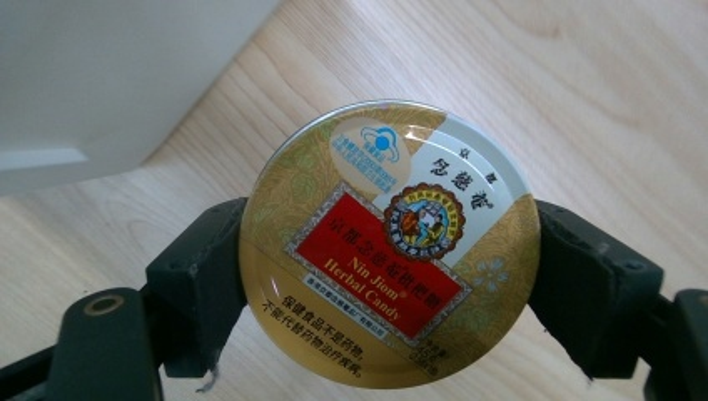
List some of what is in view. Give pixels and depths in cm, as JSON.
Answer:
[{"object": "round candy tin", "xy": [388, 243], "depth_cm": 7.6}]

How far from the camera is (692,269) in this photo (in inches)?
8.12

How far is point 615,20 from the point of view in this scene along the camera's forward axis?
0.182 metres

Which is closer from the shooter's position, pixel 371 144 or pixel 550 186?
pixel 371 144

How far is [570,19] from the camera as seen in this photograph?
18.1 cm

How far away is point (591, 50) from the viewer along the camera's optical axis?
0.184 m

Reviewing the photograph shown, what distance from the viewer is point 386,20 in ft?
0.585

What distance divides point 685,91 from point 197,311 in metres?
0.249

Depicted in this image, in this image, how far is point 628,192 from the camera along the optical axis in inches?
7.76

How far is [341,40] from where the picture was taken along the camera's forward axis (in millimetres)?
179

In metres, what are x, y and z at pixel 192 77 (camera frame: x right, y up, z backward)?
(-0.069, 0.053, -0.155)

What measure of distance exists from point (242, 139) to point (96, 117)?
76 mm

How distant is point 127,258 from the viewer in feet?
0.644

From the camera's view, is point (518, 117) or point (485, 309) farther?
point (518, 117)

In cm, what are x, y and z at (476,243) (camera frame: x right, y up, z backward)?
(2.6, -0.9, -7.7)

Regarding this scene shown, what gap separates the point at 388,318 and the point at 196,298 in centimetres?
4.0

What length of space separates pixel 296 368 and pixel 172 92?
161mm

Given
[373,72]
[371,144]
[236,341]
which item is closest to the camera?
[371,144]
